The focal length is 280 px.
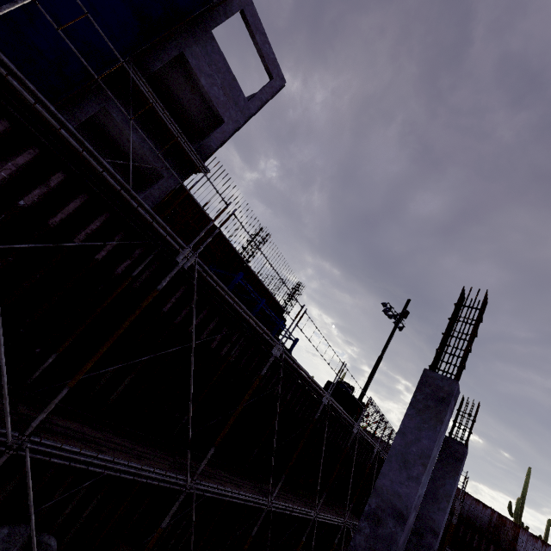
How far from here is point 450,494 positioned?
7.82 m

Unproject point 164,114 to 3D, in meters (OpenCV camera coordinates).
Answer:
(-3.75, -5.47, 9.34)

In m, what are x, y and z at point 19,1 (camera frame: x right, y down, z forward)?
(-3.18, -3.40, 3.42)

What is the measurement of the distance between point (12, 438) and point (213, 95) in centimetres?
1311

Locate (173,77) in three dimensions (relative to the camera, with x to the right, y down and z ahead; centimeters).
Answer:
(-484, -937, 1306)

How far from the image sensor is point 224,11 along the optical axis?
11750 mm

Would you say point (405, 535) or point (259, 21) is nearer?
point (405, 535)

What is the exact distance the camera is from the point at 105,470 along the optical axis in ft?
17.1

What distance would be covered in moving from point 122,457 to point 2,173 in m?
5.75

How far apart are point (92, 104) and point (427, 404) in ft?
42.2

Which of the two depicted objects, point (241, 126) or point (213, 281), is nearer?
point (213, 281)

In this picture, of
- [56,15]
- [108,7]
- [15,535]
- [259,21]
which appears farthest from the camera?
[259,21]

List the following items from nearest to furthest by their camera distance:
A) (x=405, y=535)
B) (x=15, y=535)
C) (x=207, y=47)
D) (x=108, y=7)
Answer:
1. (x=405, y=535)
2. (x=15, y=535)
3. (x=108, y=7)
4. (x=207, y=47)

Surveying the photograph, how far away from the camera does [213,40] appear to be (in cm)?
1167

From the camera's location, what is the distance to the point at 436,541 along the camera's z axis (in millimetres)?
7395

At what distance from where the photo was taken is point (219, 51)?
39.1 feet

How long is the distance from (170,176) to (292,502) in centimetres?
1404

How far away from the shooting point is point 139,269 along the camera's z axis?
6.38 metres

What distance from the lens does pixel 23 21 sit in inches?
264

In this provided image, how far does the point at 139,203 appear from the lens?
16.6ft

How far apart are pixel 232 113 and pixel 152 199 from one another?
18.5 ft

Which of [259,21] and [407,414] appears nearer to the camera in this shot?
[407,414]

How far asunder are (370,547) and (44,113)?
26.2ft
